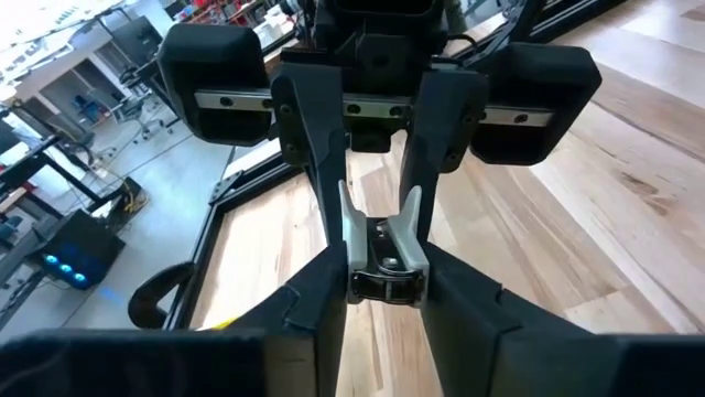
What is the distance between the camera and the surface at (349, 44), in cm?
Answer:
16.5 cm.
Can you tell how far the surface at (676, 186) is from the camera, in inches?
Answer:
10.2 in.
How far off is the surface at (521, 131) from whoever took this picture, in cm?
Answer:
17.3 cm.
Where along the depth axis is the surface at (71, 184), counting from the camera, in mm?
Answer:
3429 mm.
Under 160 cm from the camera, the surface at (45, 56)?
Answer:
No.
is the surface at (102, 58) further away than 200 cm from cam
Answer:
Yes.
